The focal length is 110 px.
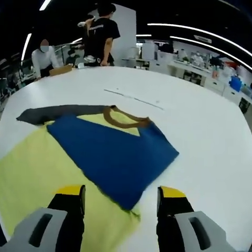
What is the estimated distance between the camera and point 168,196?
7.5 centimetres

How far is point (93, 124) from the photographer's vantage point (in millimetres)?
277

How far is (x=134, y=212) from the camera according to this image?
12.3cm

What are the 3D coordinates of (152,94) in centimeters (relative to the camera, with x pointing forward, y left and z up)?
(45.5, -11.4, 13.6)

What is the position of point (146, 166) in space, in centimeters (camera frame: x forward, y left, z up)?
(18.5, -3.6, -7.0)

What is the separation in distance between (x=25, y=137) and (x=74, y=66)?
1.604 m

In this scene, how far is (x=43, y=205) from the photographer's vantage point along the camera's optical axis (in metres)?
0.112

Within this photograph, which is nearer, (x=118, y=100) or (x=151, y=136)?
(x=151, y=136)

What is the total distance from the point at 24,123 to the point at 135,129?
0.424 meters

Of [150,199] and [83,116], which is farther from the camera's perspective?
[83,116]

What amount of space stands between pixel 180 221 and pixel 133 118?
0.269 meters

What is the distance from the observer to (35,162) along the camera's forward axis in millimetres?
178

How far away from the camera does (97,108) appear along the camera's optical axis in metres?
0.350

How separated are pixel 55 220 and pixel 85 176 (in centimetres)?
13.8

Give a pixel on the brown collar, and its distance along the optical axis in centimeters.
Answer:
(124, 118), 30.0 centimeters

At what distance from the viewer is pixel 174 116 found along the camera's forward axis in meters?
0.326

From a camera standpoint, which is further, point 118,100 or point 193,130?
point 118,100

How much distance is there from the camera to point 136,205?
0.132 metres
